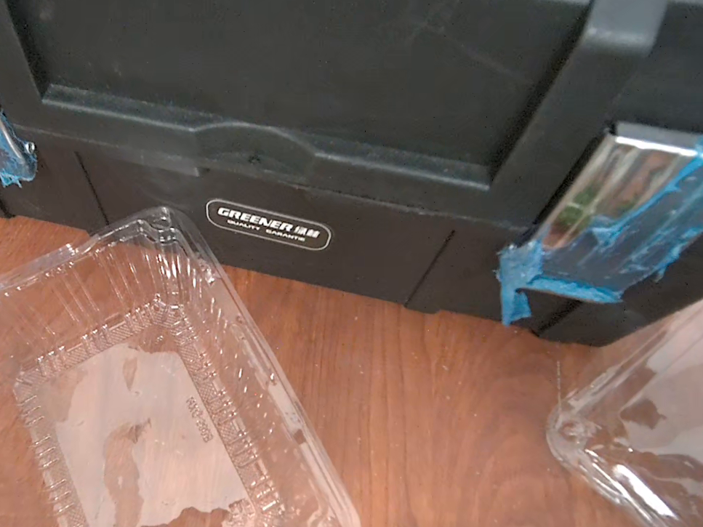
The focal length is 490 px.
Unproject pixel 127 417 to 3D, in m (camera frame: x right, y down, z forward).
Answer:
(-0.113, 0.073, 0.223)

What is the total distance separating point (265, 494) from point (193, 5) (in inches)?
7.47

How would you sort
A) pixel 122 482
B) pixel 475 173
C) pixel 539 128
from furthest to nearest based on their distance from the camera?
pixel 122 482 > pixel 475 173 > pixel 539 128

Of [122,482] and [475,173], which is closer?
[475,173]

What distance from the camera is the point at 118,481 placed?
20.8 cm

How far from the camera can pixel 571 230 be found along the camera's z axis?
188 millimetres

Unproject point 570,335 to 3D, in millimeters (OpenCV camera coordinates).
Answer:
(106, 36, 275)

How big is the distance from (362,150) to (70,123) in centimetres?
11.1

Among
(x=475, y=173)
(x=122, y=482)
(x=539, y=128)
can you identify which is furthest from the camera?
(x=122, y=482)

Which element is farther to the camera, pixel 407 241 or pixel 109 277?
pixel 109 277

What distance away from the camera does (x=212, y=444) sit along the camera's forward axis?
0.23 meters

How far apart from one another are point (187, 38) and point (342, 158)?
63 millimetres

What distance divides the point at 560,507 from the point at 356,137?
18.9cm

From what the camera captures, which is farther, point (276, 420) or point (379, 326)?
point (379, 326)

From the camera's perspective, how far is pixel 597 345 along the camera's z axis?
28.2 cm

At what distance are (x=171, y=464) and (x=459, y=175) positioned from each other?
0.17 metres

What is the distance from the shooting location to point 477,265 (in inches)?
8.97

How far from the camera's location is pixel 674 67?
0.504 feet

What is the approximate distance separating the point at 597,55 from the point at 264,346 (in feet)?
0.58

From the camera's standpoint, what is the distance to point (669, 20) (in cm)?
14.6

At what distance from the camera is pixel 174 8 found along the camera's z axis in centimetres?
14.7

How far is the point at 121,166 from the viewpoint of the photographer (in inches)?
8.07

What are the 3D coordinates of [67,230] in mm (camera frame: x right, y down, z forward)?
(-168, -19, 266)
